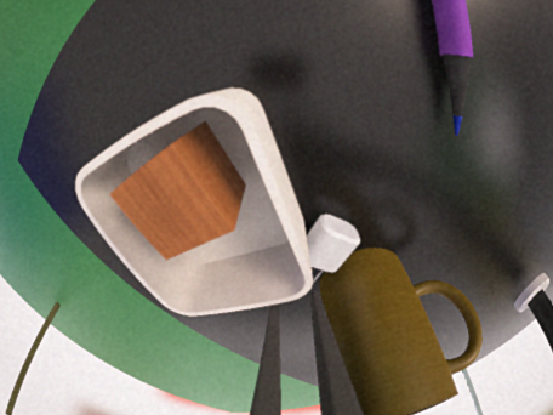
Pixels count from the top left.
Of the block @ (183, 194) and the charger @ (330, 244), the more distant from the viewpoint is the charger.
The mug @ (393, 335) sits 0.092 m from the camera.
Depth comparison of the point at (308, 47) and the tray @ (227, 260): the farther is the tray @ (227, 260).
The depth of the point at (499, 237) minus the depth of the point at (358, 132) comes out to 0.040 m.
